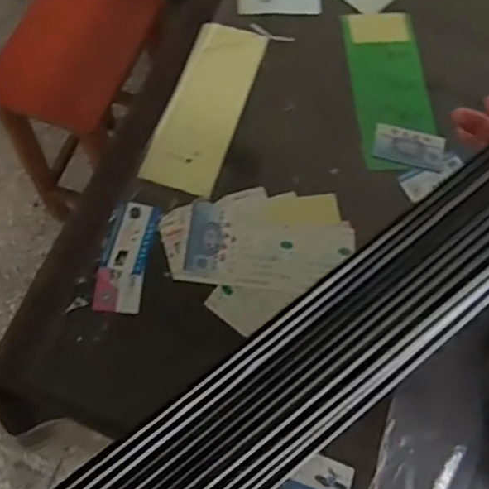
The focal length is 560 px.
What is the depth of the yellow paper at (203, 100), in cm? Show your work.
Endpoints: (233, 27), (173, 188)
Actual size ≈ 23.5 cm
Size in pixels = √((233 - 173)² + (188 - 27)²) = 172 px
Distance = focal length × actual size / size in pixels = 560 × 23.5 / 172 = 76.5 cm
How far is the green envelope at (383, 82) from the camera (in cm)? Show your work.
Endpoints: (370, 14), (400, 168)
Actual size ≈ 21.7 cm
Size in pixels = √((400 - 370)² + (168 - 14)²) = 157 px
Distance = focal length × actual size / size in pixels = 560 × 21.7 / 157 = 77.4 cm
